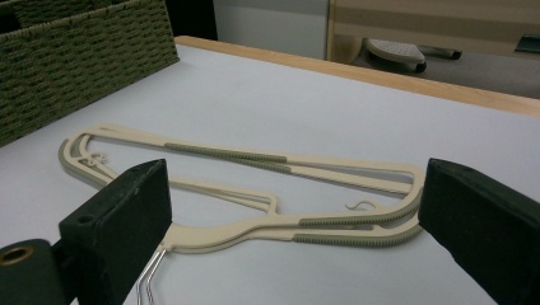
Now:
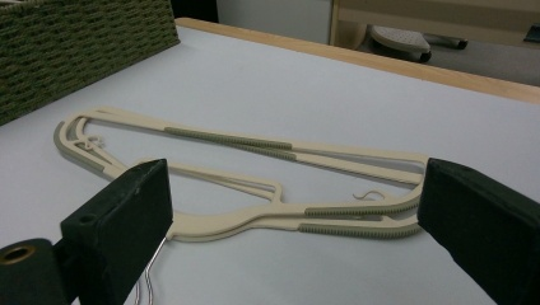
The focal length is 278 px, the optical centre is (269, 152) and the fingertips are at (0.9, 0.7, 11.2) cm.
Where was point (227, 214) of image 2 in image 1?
[224, 226]
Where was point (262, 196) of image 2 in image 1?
[258, 208]
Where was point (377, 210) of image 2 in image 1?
[369, 219]
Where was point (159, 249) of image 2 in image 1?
[159, 261]
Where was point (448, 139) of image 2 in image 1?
[437, 149]
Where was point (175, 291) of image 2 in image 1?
[174, 302]
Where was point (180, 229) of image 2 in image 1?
[179, 241]
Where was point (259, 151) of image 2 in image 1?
[255, 165]
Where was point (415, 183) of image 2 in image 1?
[405, 193]
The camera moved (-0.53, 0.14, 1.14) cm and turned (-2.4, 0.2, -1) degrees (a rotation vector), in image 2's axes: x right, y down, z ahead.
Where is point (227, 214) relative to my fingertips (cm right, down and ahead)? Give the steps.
In image 1: (224, 226)
Lens distortion: small
Corrected for the turn = (224, 226) rotated by (2.4, -0.2, 1) degrees = (222, 213)
Parallax in x = 222 − 227 = -5 px, too small to triangulate
Estimated depth ≈ 23.3 cm
Right of the camera = (x − centre x) × depth / focal length = (227 − 269) × 23.3 / 278 = -3.5 cm
Down from the camera = (y − centre y) × depth / focal length = (214 − 152) × 23.3 / 278 = 5.2 cm
Offset = (right, down, depth) − fingertips = (-3.5, 5.2, 23.3) − (0.9, 0.7, 11.2) = (-4.4, 4.5, 12.1) cm
Is that point where the fingertips would close? no
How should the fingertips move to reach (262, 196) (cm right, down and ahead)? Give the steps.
In image 1: (258, 208)
Lens distortion: small
Corrected for the turn = (258, 208) rotated by (2.4, -0.2, 1) degrees = (256, 196)
Parallax in x = 256 − 262 = -6 px, too small to triangulate
Estimated depth ≈ 24.8 cm
Right of the camera = (x − centre x) × depth / focal length = (262 − 269) × 24.8 / 278 = -0.6 cm
Down from the camera = (y − centre y) × depth / focal length = (196 − 152) × 24.8 / 278 = 3.9 cm
Offset = (right, down, depth) − fingertips = (-0.6, 3.9, 24.8) − (0.9, 0.7, 11.2) = (-1.5, 3.2, 13.6) cm
Is that point where the fingertips would close? no
